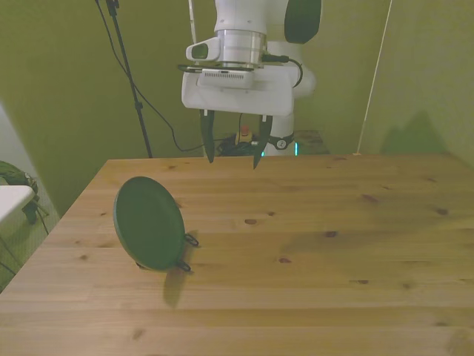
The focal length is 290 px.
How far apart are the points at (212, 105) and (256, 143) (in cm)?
10.1
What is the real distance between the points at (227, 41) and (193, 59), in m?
0.07
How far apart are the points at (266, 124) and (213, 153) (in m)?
0.12
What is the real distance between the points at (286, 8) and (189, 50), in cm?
17.9
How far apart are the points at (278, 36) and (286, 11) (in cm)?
4.4
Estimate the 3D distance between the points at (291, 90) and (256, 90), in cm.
5.7
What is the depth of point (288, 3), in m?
0.48
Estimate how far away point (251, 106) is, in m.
0.48
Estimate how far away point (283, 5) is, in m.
0.48
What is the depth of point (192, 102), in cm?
51.4
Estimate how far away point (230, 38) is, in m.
0.44
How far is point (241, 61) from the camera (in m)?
0.45
